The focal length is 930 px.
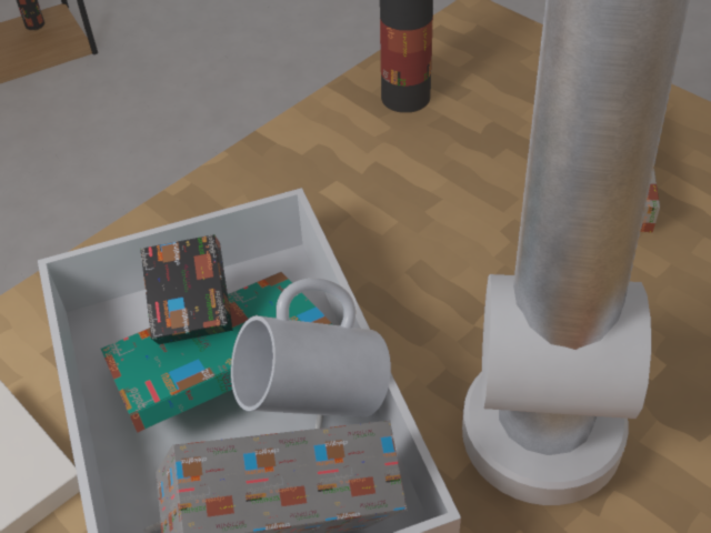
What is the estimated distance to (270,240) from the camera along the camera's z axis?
3.130 feet

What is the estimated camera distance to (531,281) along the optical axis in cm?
65.1

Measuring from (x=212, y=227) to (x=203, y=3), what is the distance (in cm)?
184.0

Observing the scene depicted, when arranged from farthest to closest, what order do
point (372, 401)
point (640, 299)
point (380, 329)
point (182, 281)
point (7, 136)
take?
point (7, 136) → point (380, 329) → point (182, 281) → point (372, 401) → point (640, 299)

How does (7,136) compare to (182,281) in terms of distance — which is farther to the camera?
(7,136)

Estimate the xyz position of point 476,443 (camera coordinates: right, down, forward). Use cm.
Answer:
(10.0, 14.7, 77.4)

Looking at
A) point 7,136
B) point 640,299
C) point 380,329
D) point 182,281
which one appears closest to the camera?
point 640,299

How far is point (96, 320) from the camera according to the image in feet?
3.006

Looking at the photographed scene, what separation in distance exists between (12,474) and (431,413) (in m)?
0.361

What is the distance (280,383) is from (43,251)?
140.7cm

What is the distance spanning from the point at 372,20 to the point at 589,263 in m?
2.008

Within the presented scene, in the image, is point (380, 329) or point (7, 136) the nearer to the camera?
point (380, 329)

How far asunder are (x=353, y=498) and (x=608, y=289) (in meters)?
0.230

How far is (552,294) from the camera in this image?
64.2 cm

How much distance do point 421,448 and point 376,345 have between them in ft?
0.305

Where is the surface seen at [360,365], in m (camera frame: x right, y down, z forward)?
(0.004, 0.080, 0.749)

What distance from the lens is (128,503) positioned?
30.79 inches

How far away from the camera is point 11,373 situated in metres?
0.880

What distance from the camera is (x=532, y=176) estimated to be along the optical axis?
0.610m

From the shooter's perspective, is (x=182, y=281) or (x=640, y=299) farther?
(x=182, y=281)

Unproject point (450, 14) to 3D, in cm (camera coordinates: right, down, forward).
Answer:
(12.7, -33.8, 125.4)

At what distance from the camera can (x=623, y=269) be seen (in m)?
0.634

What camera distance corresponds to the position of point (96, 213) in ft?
6.721
